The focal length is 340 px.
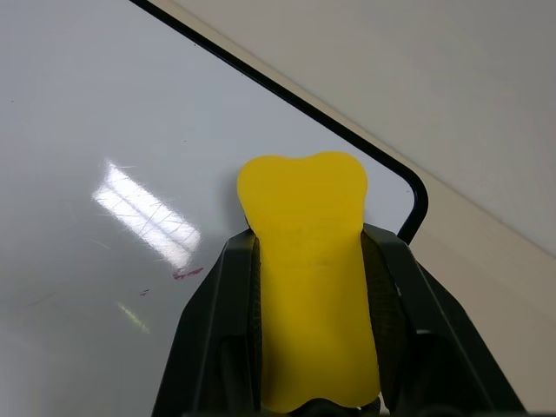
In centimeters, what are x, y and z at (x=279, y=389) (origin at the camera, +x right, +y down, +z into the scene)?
(0.1, 4.2, 7.8)

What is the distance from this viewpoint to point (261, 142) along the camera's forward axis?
0.12 metres

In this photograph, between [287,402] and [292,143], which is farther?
[292,143]

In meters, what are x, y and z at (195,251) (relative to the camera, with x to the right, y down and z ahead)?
(-0.025, 0.014, 0.108)

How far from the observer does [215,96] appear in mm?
121

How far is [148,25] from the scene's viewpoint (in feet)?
0.41

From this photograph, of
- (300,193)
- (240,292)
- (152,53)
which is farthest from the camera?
(152,53)

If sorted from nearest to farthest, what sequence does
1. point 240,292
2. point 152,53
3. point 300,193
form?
point 240,292, point 300,193, point 152,53

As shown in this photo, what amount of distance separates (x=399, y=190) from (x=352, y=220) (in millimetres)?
37

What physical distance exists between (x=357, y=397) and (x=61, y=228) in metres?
0.10

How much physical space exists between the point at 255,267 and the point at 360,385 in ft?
0.12

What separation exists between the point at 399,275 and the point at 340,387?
30 millimetres

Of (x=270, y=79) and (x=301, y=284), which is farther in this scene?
(x=270, y=79)

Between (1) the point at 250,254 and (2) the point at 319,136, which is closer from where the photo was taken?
(1) the point at 250,254

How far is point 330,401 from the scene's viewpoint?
2.87 inches

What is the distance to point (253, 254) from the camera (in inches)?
3.31

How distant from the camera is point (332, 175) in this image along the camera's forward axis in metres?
0.10

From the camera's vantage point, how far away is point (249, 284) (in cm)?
7.2

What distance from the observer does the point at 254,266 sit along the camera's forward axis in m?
0.08

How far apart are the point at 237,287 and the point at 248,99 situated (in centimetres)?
7.5

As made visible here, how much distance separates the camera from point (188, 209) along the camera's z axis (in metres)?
0.11

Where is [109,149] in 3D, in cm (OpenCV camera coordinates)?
(-5.5, -1.9, 11.3)

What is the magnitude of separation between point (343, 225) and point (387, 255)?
0.055 ft
